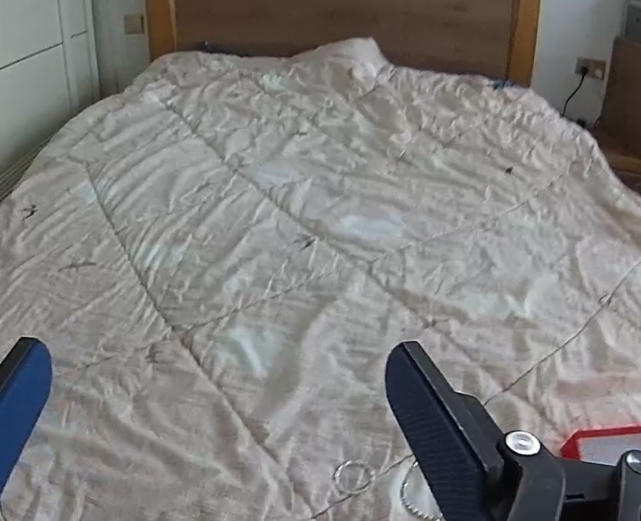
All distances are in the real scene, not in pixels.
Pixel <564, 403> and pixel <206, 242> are fifty-nine centimetres apart.
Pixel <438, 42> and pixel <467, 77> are thirty-two centimetres apart.
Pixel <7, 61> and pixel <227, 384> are one hundred eighteen centimetres apart.
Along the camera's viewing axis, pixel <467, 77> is one hundred forty-one centimetres out.
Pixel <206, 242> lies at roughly seventy-four centimetres from the camera.
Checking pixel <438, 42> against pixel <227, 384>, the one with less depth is pixel <227, 384>.
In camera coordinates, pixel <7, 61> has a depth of one hundred four centimetres.
